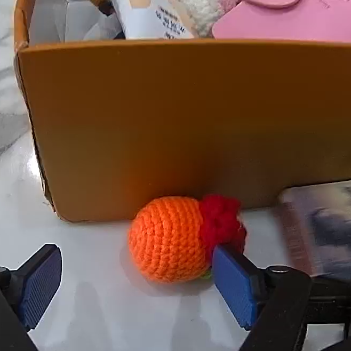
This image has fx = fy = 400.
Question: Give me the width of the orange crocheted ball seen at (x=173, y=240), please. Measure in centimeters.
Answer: About 5.2 centimeters.

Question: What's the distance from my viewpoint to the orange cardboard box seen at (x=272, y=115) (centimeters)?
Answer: The orange cardboard box seen at (x=272, y=115) sits about 14.7 centimeters away.

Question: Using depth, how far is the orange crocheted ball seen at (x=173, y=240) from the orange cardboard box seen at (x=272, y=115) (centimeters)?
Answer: approx 6.4 centimeters

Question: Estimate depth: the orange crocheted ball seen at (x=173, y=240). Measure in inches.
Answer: Close to 6.4 inches.

